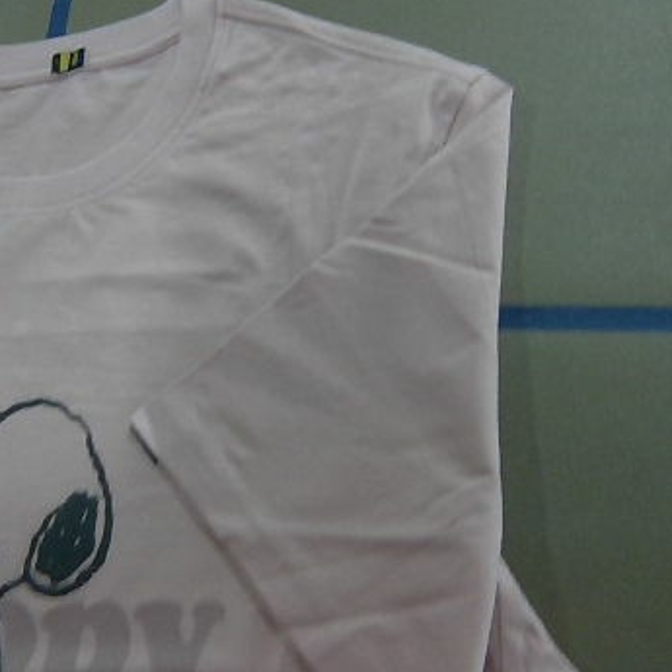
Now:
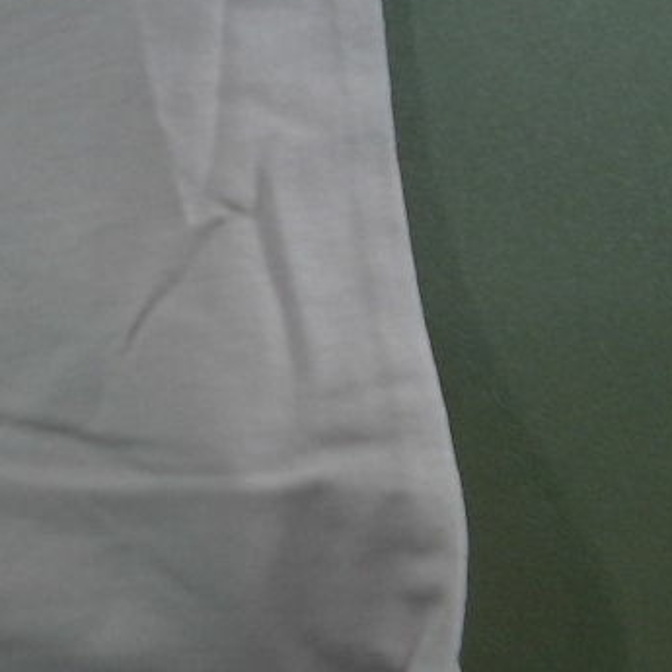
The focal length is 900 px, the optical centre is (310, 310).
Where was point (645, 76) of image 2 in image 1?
out of view
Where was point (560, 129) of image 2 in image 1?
[652, 449]
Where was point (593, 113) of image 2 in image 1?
[669, 443]
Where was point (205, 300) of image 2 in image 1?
[473, 517]
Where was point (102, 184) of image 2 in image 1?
[426, 456]
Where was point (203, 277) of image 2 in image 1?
[473, 505]
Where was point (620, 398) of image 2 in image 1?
out of view
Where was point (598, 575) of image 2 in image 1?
out of view
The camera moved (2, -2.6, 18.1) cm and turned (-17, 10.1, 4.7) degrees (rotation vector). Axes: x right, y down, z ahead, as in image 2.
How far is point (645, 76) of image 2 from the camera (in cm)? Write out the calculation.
Same point in image 1: out of view, so can't triangulate
Depth by eye: about 15.3 cm
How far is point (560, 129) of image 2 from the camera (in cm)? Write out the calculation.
Same point in image 1: (652, 449)
Lens distortion: small
With the camera's turn undone = (652, 449) rotated by (17, -10.1, -4.7) degrees = (479, 158)
Shift in x = 479 - 560 = -81 px
Pixels from centre = 479 - 310 = 169 px
Depth = (focal length * move right - pixels from centre * move ahead) / shift = (900 * 2 - 169 * 18.1) / (-81) = (1800 - 3058.9) / (-81) = -1258.9 / (-81) = 15.5 cm
